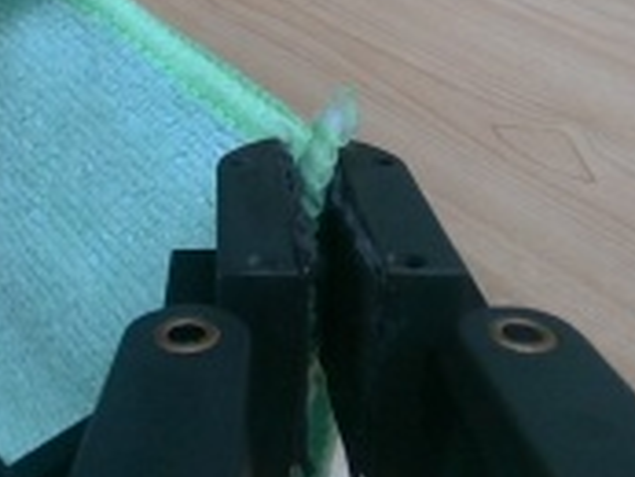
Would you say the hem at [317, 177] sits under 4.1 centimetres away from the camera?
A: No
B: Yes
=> A
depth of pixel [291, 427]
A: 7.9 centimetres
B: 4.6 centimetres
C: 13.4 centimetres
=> A
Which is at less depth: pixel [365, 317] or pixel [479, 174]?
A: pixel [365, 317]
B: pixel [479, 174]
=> A
